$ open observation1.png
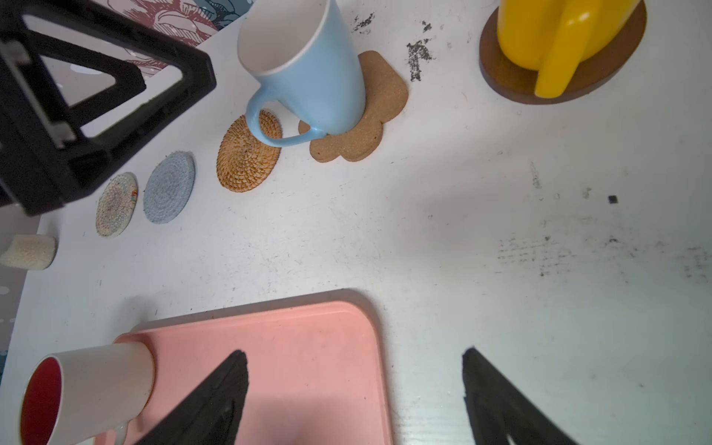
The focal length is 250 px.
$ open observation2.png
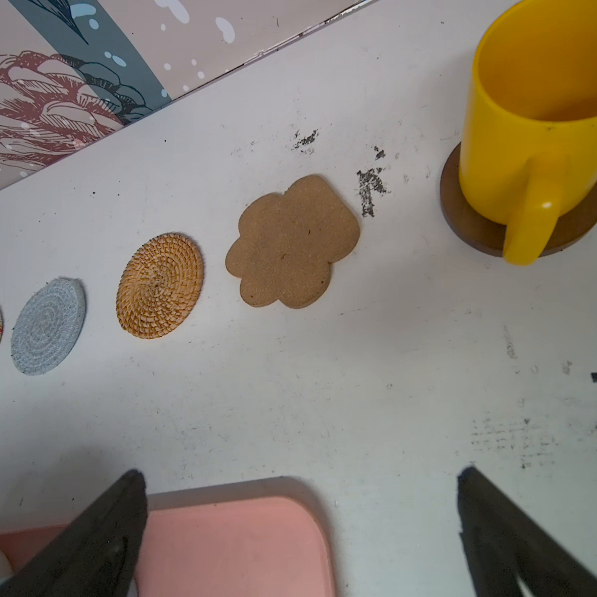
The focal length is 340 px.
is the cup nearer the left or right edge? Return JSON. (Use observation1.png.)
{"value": "left"}

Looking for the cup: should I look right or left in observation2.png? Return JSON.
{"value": "right"}

